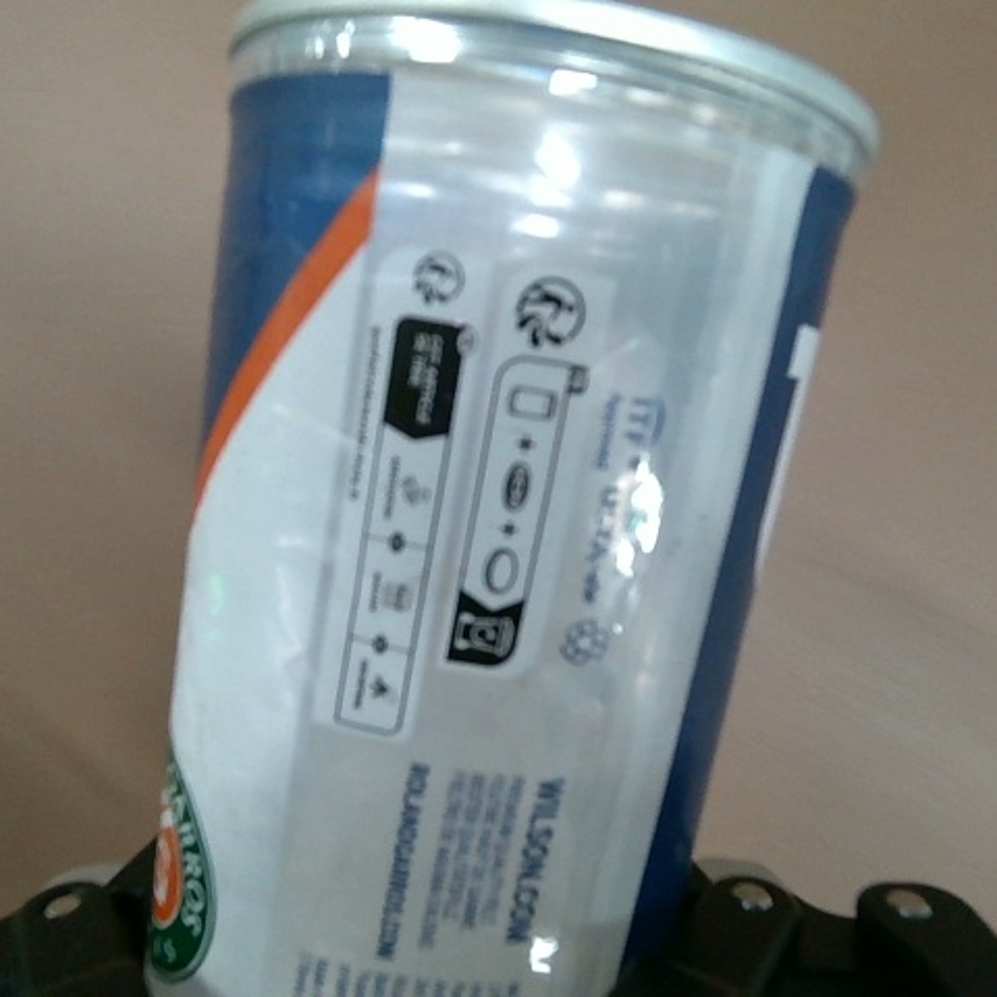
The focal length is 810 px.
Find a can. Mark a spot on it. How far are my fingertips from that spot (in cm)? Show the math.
Where the fingertips would meet: pixel (419, 794), depth ≈ 16.4 cm
Can: pixel (534, 229), depth ≈ 7.8 cm
Forward = object depth − fingertip depth = 7.8 − 16.4 = -8.6 cm
Right of the fingertips ≈ 1.7 cm
Down from the fingertips ≈ -8.6 cm
Distance = √(forward² + right² + down²) = √((-8.6)² + 1.7² + (-8.6)²) = 12.3 cm
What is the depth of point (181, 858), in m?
0.097
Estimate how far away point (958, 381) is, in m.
0.255
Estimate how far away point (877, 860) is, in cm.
25.7
